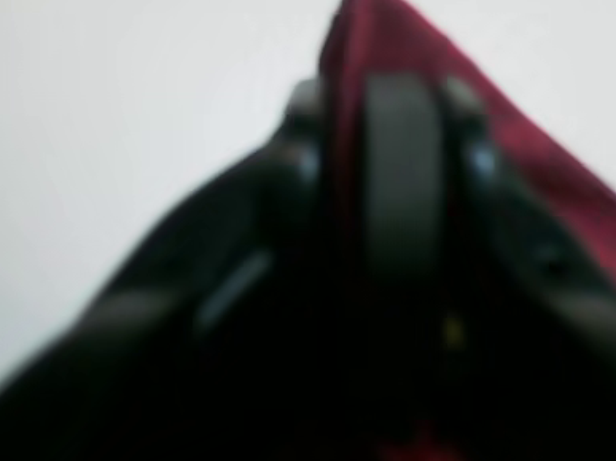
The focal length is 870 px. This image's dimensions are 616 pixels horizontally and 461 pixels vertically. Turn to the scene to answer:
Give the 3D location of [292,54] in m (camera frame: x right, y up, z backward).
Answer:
(-0.003, 0.044, -0.213)

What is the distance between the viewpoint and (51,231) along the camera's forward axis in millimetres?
183

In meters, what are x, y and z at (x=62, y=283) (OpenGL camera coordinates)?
(-0.049, -0.010, -0.178)

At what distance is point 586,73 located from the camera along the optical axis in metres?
0.224

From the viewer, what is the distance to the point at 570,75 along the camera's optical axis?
0.731 feet

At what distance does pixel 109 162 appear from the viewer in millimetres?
192

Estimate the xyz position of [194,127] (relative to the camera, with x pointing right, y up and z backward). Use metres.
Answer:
(-0.025, 0.024, -0.199)

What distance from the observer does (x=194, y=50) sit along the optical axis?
0.209 m

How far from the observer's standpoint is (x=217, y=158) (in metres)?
0.196

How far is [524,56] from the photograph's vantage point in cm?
22.3

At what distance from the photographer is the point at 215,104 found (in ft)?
0.665

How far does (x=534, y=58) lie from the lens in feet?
0.734
